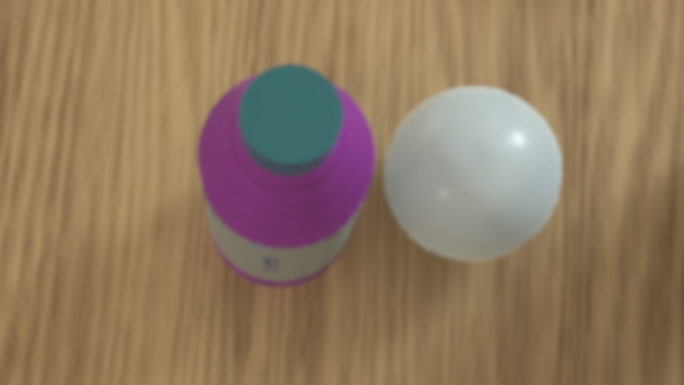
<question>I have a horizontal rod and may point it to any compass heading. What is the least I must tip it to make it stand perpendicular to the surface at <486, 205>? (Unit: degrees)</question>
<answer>About 55°</answer>
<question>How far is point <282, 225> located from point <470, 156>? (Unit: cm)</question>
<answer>About 8.2 cm</answer>
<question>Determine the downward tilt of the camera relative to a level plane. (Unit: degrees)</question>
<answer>About 75°</answer>
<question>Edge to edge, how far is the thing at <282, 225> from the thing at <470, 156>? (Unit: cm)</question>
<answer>About 1.1 cm</answer>
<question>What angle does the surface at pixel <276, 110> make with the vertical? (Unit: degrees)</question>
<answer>About 90°</answer>
